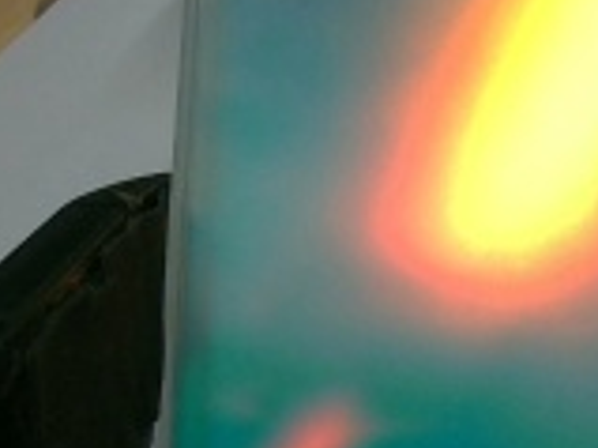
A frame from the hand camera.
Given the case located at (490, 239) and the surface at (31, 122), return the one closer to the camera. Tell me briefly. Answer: The case located at (490, 239), by the look of it.
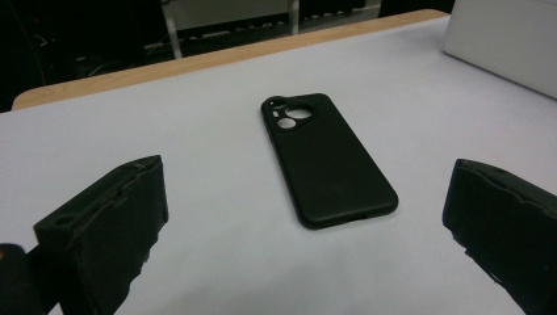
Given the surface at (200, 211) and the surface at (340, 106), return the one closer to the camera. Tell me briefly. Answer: The surface at (200, 211), by the look of it.
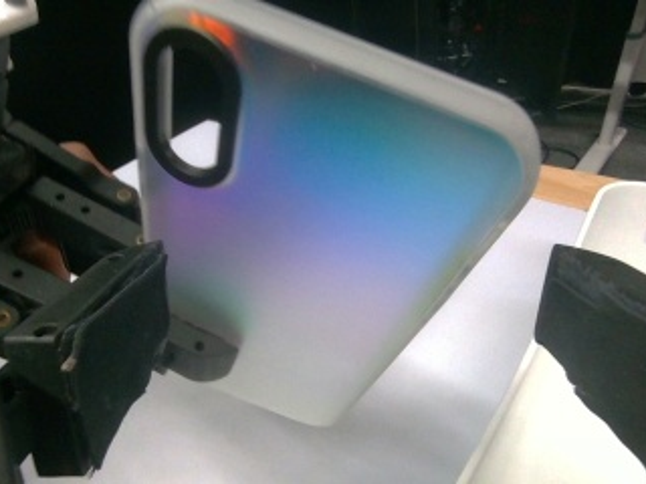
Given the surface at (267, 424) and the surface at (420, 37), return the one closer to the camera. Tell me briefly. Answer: The surface at (267, 424), by the look of it.
